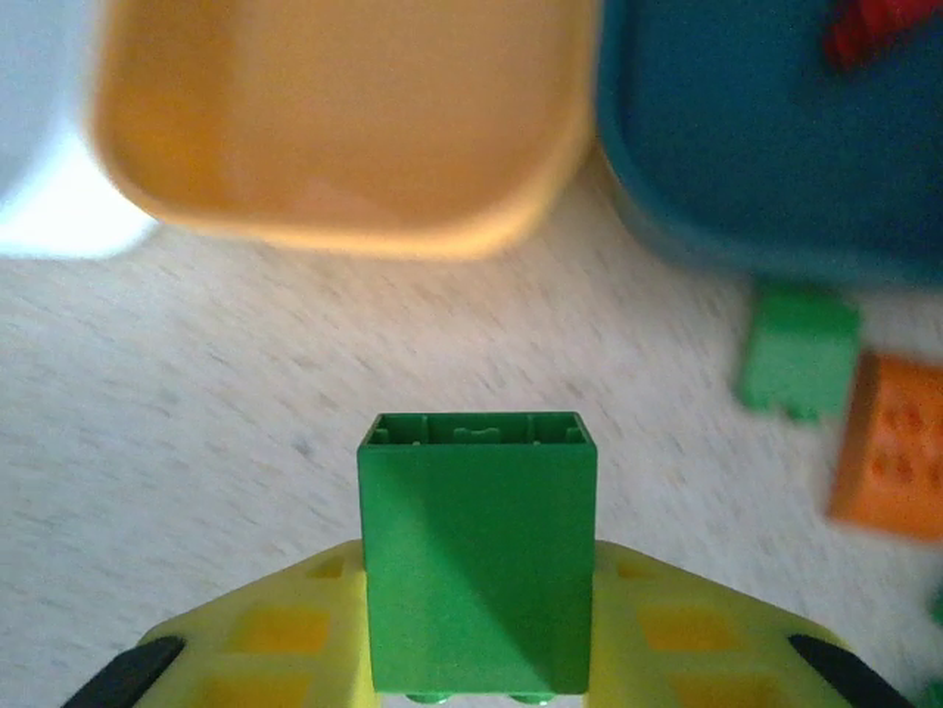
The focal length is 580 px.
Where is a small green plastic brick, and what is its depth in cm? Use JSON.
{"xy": [803, 345], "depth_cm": 19.3}
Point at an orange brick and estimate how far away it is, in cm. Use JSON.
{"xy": [889, 483], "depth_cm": 18.2}
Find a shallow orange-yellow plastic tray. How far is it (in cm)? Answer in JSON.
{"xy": [364, 126], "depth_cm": 23.4}
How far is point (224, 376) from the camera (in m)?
0.24
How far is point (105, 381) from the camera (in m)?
0.25
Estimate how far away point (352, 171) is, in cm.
23.3
